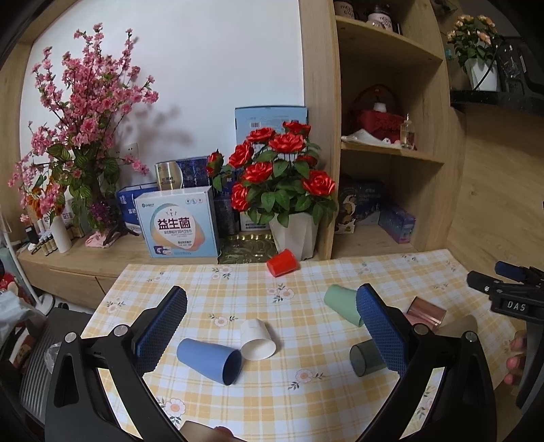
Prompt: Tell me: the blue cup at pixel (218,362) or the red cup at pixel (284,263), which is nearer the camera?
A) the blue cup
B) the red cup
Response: A

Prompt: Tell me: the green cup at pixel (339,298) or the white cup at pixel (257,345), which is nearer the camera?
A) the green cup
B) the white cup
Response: B

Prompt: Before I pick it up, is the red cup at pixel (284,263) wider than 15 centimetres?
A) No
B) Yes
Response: A

